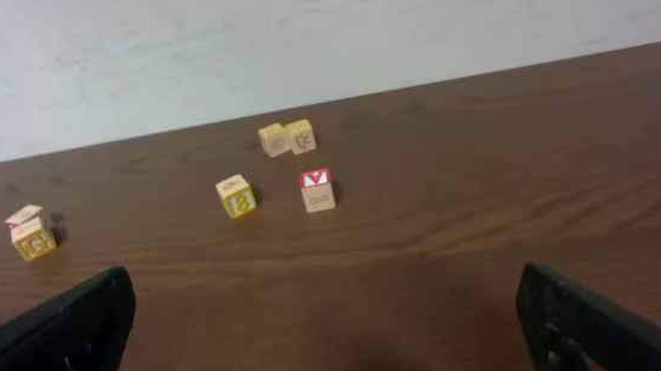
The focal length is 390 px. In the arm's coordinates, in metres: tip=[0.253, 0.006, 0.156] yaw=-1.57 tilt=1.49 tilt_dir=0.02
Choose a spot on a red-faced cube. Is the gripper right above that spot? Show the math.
Red-faced cube: at (316, 189)
Spot straight below the gripper: below the picture
Error right in the picture ≈ -0.033 m
Error up in the picture ≈ 0.244 m
Picture right, in the arm's axes = (cos(yaw), sin(yaw)) = (cos(-1.57), sin(-1.57)) = (0.001, -1.000)
Picture up, in the arm's axes = (-sin(yaw), cos(yaw)) = (1.000, 0.001)
Move = error right · picture right + error up · picture up = -0.033 · (0.001, -1.000) + 0.244 · (1.000, 0.001) = (0.244, 0.033) m
New position = tip + move = (0.253, 0.006) + (0.244, 0.033) = (0.497, 0.039) m
Distance to move = √(0.244² + 0.033²) = 0.246 m
Lined up (within 0.02 m)? 0.246 ≥ 0.02, so no
